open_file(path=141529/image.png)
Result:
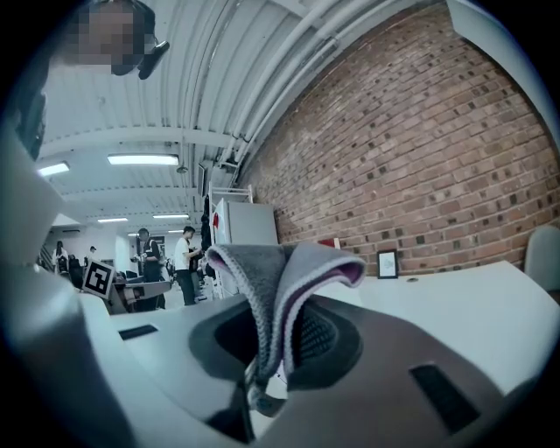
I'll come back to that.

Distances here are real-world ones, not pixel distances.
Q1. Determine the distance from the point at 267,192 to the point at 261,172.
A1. ~1.2 ft.

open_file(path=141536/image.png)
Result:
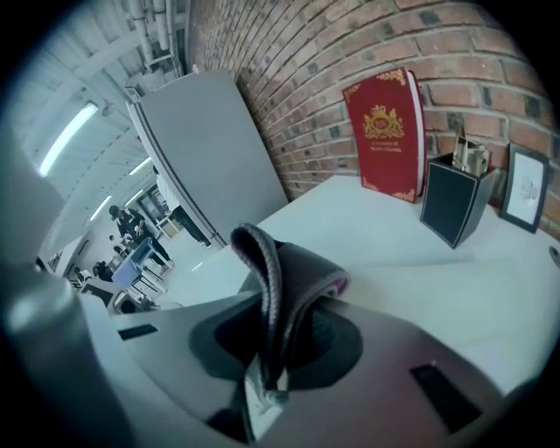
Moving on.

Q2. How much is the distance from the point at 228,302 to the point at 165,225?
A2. ~17.0 ft.

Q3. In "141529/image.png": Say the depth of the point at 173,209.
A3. ~11.8 ft.

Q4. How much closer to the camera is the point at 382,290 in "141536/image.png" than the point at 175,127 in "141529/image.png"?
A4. 4.2 ft.

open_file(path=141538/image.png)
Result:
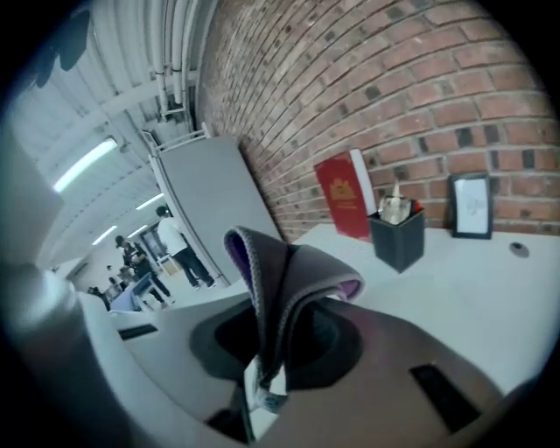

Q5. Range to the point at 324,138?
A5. ~1.4 ft.

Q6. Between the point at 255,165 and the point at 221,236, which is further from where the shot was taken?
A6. The point at 255,165.

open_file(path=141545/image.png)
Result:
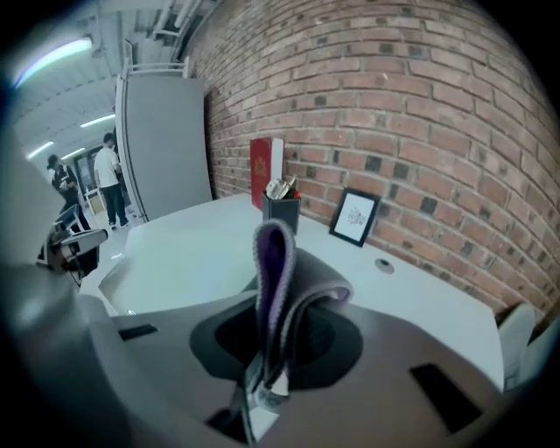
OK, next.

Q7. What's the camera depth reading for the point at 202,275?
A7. ~0.8 ft.

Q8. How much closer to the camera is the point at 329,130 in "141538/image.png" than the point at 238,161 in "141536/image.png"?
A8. 0.9 ft.

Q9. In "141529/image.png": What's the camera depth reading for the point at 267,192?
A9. ~5.6 ft.

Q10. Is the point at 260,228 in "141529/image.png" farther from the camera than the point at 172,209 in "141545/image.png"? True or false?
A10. True.

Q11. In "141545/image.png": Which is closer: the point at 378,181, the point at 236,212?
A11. The point at 378,181.

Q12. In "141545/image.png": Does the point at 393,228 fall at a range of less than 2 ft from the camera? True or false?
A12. True.

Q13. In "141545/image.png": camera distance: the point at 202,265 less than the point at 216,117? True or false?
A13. True.

